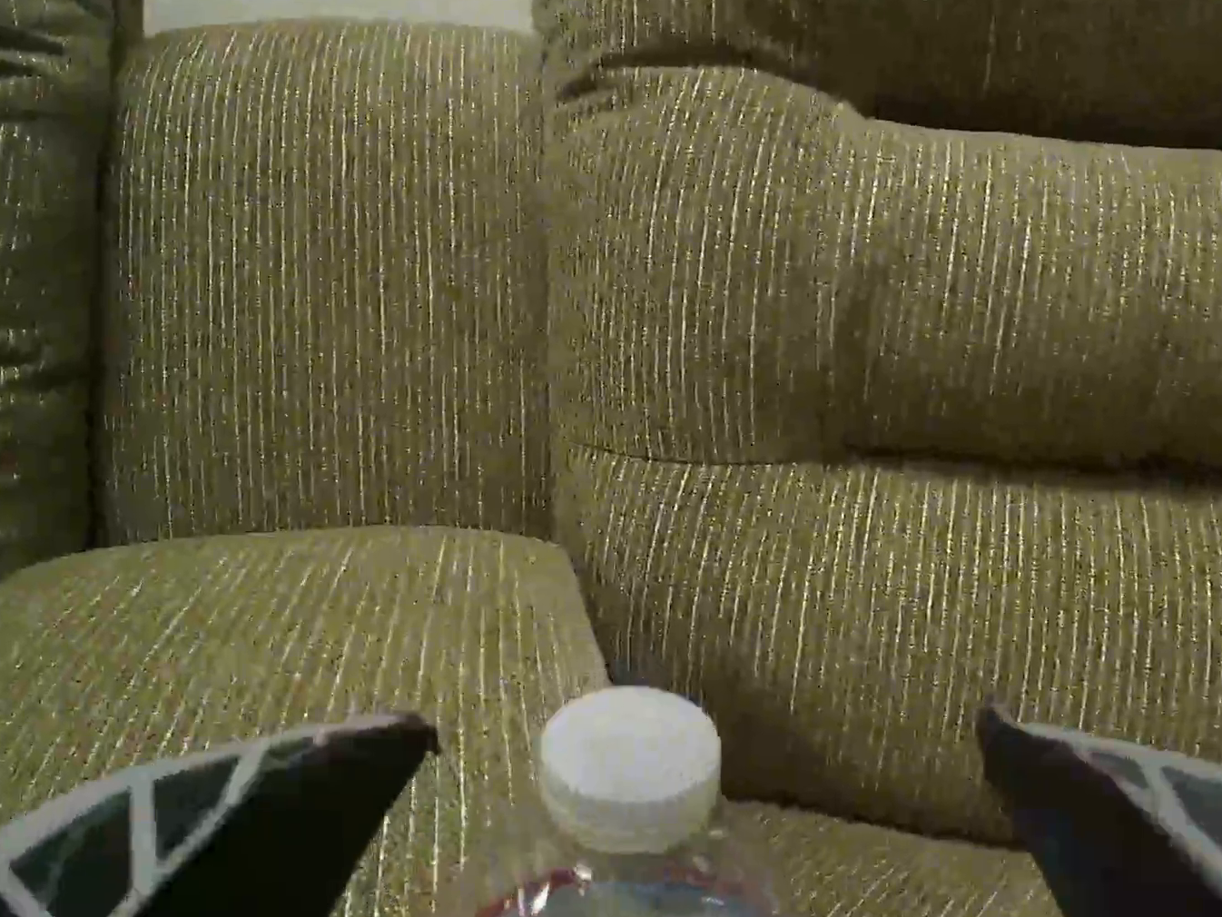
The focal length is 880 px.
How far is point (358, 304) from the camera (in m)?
0.56
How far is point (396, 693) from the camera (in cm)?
32.1
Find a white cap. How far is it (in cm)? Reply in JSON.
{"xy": [630, 757], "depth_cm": 12.7}
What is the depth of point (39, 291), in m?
0.47
